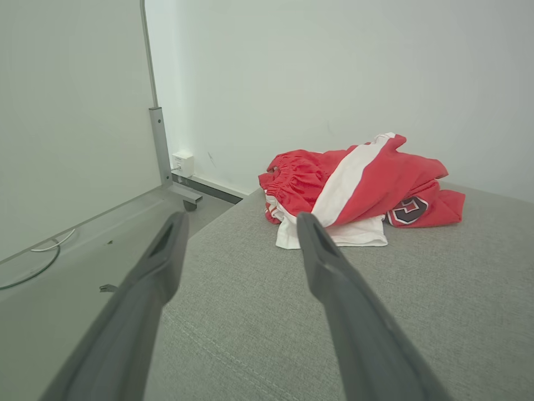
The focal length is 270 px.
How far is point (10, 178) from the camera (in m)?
0.663
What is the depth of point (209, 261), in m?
0.330
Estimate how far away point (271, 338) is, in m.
0.241
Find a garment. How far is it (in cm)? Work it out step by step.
Position in the image: (364, 184)
Opposite edges: (265, 211), (436, 180)
Apparent size = √((436 - 265)² + (211 - 180)²) = 174 px
Physical size ≈ 21.6 cm
Depth = focal length × physical size / apparent size = 270 × 21.6 / 174 = 33.5 cm
